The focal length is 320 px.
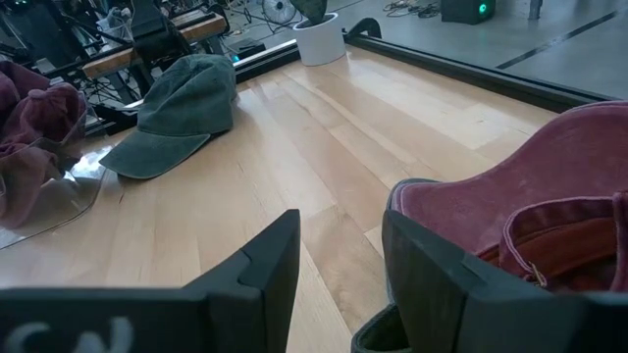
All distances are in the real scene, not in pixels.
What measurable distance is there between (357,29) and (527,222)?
2.041 ft

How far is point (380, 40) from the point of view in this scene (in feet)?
2.127

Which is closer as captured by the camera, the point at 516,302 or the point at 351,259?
the point at 516,302

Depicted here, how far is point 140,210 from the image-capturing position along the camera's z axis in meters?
0.400

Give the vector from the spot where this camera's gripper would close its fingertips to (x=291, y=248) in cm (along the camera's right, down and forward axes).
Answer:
(-1.6, 0.0, -2.8)

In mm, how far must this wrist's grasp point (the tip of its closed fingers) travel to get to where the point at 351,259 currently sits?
157

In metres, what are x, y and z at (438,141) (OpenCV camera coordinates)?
(0.138, -0.039, 0.351)

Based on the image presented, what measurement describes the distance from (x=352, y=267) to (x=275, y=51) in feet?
2.088

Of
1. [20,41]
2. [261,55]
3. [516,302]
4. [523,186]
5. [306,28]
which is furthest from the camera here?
[20,41]

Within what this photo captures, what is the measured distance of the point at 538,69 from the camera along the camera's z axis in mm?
2196

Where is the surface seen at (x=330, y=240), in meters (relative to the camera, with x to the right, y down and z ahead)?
(0.016, 0.055, 0.278)

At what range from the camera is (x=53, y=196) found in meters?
0.455

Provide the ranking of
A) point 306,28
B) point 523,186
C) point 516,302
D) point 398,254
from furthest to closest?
1. point 306,28
2. point 523,186
3. point 398,254
4. point 516,302

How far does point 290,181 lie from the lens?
36.3 centimetres

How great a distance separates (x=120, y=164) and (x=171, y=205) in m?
0.137

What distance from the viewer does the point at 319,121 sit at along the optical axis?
1.525 ft

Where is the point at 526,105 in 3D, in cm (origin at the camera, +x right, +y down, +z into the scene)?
(24.3, -8.2, 36.1)

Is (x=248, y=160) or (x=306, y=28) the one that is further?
(x=306, y=28)

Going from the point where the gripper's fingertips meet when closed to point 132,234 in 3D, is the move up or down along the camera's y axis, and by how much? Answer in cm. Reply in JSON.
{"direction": "down", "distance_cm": 4.7}

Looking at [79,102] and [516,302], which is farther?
[79,102]

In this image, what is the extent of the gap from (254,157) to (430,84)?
0.273m

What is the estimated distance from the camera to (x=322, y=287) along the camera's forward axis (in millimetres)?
243

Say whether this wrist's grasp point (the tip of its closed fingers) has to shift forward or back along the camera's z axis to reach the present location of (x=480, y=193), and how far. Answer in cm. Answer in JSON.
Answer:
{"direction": "forward", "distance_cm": 12.3}

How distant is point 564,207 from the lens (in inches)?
6.91

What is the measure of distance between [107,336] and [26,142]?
0.478 metres

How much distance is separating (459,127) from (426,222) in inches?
7.93

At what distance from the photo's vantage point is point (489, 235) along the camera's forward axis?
199 millimetres
